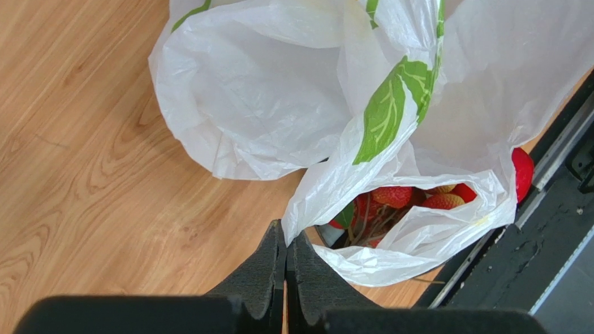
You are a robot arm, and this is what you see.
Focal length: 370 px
**Say whether the point at 140,48 is located less than 600 millimetres from the camera that shot this.**
yes

**does the camera sit more than 280 millimetres from the point at 218,221**
yes

**Taking 60 millimetres as the threshold, is the point at 326,293 beyond it from the camera?**
yes

**Can you measure the point at 11,241 to the point at 140,48?**
211 millimetres

**Is the point at 552,126 set back farther from the camera than the point at 20,281?**
yes

**the point at 450,303 further than 300 millimetres from cam**
yes

**Could you estimate how far the point at 11,241 is from the camera?**
321 millimetres

